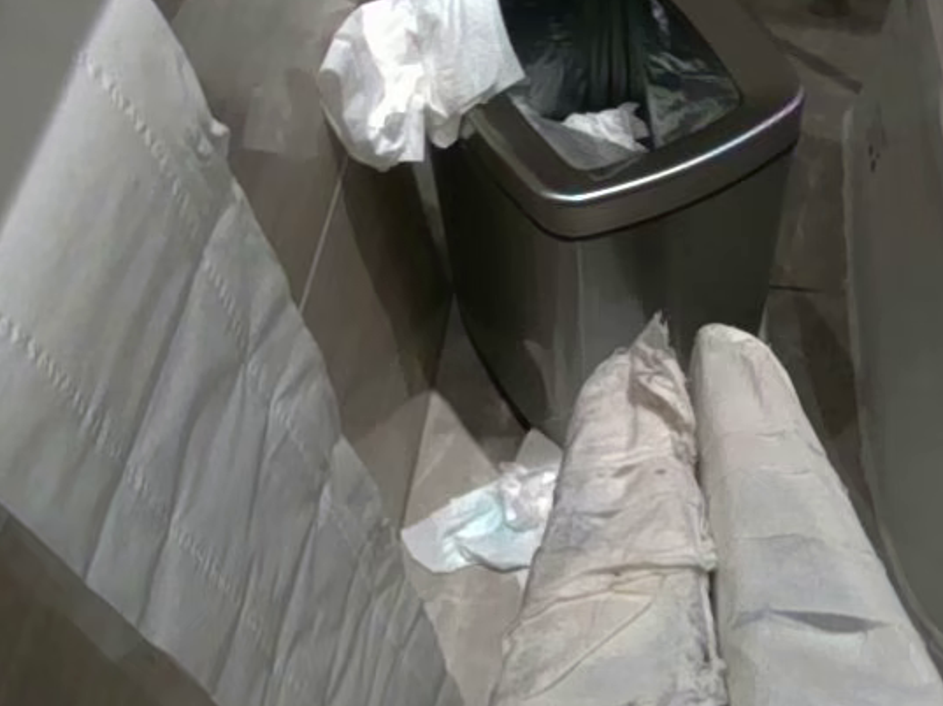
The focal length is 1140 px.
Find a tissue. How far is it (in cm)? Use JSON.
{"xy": [420, 62], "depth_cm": 64.5}
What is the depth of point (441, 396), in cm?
91.1
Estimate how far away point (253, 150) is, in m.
0.547
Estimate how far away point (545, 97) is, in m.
0.802
